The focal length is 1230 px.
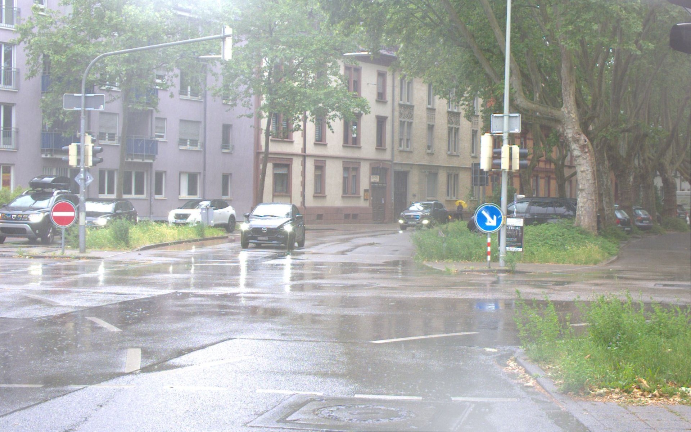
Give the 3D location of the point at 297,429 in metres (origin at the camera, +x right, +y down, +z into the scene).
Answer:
(-0.30, 1.40, 7.99)

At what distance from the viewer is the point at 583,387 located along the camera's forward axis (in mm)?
9291

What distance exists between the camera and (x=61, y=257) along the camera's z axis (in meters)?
29.5

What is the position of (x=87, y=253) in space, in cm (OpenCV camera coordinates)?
(-621, 102, 2990)

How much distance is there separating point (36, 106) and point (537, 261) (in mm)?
32616

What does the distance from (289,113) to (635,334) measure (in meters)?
54.2

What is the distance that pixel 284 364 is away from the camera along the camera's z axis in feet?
35.3

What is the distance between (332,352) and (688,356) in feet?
10.7

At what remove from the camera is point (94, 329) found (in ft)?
98.2

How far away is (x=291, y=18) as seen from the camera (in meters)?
63.6

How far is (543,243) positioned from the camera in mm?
34652

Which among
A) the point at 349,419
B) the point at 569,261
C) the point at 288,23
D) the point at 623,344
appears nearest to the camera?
the point at 349,419

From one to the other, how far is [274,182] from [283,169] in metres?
6.91

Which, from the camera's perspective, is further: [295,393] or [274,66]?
[274,66]

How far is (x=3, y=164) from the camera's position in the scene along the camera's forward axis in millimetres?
55929

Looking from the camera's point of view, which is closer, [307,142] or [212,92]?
[212,92]

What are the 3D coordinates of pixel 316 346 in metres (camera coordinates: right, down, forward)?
(-0.26, 1.30, 12.02)

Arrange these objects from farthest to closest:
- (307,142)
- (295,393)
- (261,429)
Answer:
1. (307,142)
2. (295,393)
3. (261,429)

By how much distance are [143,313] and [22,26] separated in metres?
30.5

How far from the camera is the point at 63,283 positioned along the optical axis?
98.2 feet

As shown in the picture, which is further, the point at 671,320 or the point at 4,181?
the point at 4,181

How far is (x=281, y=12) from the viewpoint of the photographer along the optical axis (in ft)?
210

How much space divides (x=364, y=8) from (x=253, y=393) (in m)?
32.9
